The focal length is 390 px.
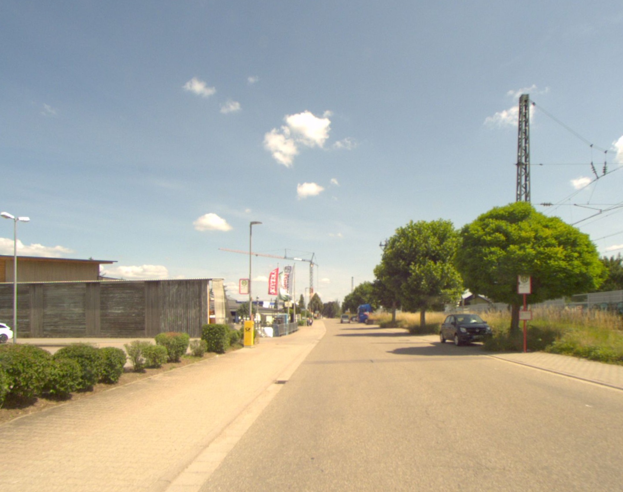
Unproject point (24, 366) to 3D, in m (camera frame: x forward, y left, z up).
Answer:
(5.82, 4.22, -1.80)

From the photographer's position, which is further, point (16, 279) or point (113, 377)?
point (16, 279)

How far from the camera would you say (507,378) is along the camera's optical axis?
9.41m

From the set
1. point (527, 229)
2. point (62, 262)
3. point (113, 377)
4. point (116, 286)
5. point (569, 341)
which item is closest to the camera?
point (113, 377)

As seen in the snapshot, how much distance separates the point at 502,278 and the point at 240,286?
12407 millimetres

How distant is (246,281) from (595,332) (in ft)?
51.9

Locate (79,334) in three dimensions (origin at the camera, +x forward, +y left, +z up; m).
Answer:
(34.79, 20.20, -7.83)

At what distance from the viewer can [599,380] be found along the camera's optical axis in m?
8.45

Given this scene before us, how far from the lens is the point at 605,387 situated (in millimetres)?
7490

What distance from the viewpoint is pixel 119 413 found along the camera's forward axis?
257 inches

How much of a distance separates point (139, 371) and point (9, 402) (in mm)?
3977

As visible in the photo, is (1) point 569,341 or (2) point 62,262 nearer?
(1) point 569,341

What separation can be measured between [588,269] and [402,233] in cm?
1929

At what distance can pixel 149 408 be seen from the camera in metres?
6.81

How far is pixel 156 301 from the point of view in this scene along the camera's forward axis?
33.8 m

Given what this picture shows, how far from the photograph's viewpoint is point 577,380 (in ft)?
27.7

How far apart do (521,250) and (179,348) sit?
12.3 m

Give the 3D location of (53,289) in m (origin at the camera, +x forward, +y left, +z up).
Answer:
(35.97, 22.62, -4.00)

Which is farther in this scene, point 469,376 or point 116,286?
point 116,286

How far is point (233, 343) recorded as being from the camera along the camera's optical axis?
58.8 ft

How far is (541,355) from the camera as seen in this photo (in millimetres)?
13520

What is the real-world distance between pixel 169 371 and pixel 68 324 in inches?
1172

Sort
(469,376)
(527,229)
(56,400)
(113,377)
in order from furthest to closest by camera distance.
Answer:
(527,229)
(469,376)
(113,377)
(56,400)
